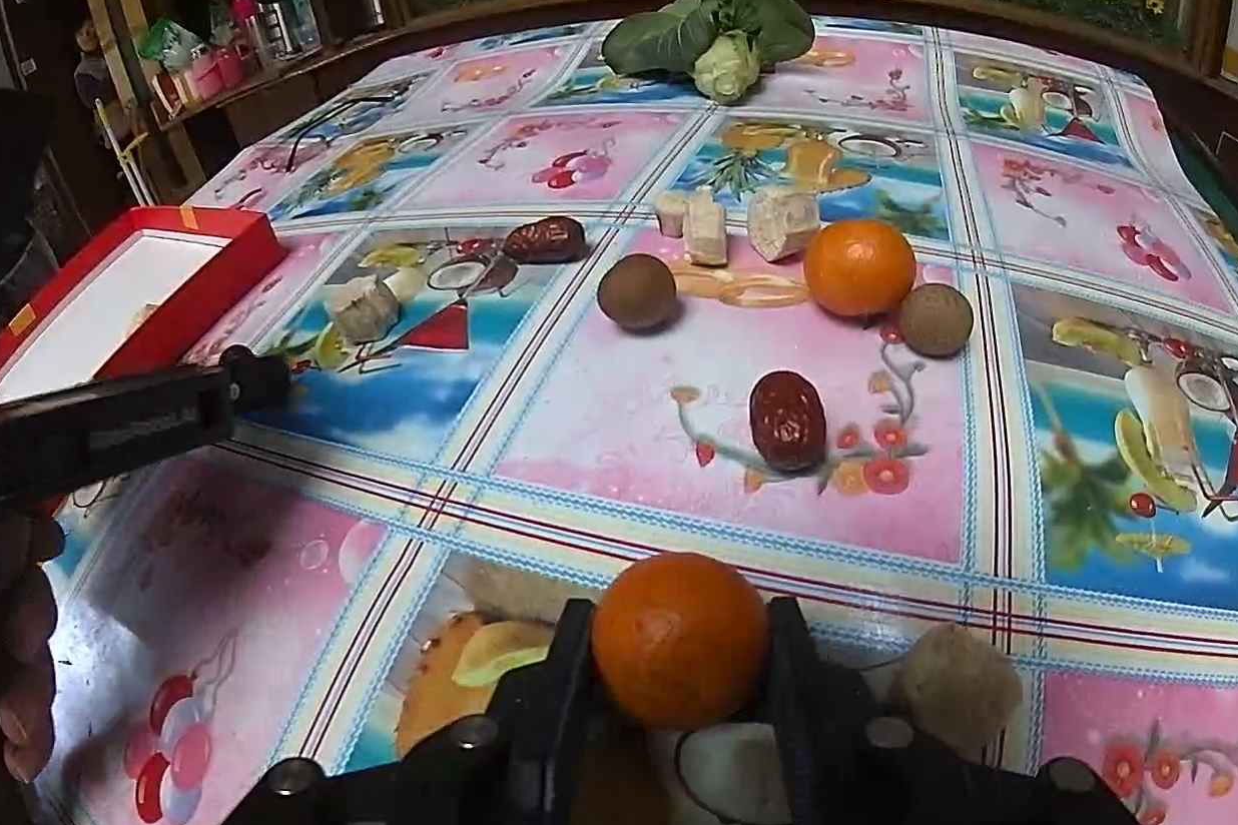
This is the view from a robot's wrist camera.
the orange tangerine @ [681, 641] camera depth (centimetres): 9.6
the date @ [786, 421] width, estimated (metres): 0.019
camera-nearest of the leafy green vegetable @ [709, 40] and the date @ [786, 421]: date
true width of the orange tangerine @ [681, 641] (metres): 0.029
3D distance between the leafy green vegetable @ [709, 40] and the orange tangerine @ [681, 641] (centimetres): 36.2
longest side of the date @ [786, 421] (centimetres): 2.7
